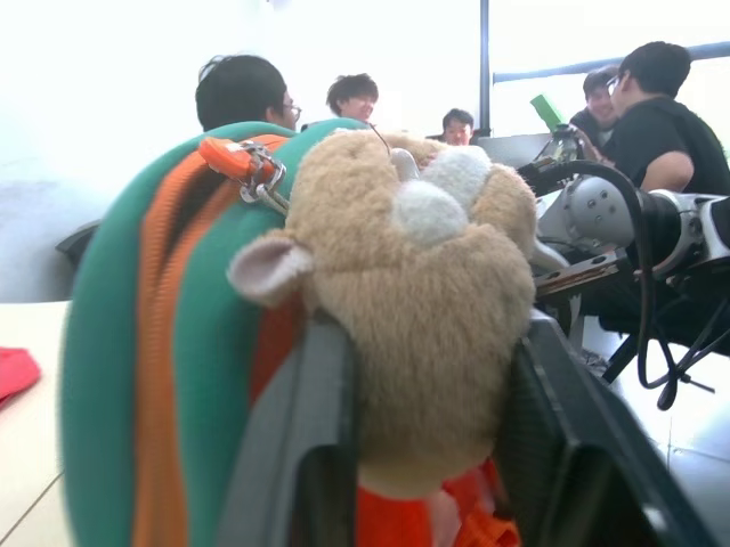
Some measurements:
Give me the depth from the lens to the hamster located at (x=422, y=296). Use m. 0.072 m
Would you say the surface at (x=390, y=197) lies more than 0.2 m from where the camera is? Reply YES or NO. NO
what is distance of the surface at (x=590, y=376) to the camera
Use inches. 2.6 in
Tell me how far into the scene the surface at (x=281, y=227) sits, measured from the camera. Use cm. 9.9 cm
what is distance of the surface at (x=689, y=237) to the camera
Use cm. 29.7 cm
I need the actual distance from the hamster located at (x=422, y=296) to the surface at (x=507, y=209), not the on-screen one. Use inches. 1.4 in
